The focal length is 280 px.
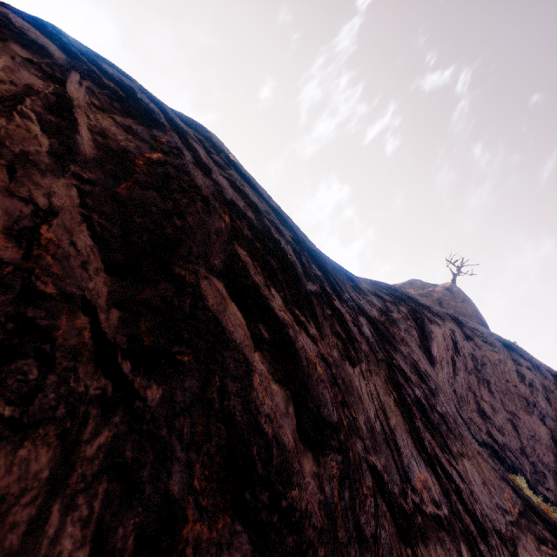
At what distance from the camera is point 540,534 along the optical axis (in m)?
3.55

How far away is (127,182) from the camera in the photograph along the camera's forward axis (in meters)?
1.02

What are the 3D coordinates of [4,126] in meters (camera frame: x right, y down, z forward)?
(-0.76, -0.42, 0.78)

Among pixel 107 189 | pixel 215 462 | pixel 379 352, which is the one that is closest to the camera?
pixel 215 462

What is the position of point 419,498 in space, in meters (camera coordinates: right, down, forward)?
(0.89, 1.38, 1.75)

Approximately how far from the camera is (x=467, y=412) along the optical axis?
8305mm

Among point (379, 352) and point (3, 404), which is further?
point (379, 352)

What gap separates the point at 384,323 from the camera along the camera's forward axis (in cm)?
496

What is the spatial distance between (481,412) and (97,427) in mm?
11443

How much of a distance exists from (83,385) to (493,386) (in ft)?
42.7

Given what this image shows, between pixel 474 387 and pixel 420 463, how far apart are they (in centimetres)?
929

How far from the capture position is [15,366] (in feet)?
1.79

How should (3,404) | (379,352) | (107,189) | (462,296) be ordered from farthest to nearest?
(462,296) > (379,352) > (107,189) > (3,404)

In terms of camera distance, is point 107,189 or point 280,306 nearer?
point 107,189

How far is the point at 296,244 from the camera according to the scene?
2527 mm

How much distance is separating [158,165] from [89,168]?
0.35 meters

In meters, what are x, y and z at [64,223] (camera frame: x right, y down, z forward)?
(-0.59, -0.15, 0.77)

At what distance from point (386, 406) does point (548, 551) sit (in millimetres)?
3559

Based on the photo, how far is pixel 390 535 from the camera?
3.91 feet

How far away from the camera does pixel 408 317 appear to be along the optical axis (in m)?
7.28

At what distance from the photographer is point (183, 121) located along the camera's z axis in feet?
6.82

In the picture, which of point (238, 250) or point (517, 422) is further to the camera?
point (517, 422)

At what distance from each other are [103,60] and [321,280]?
209 cm
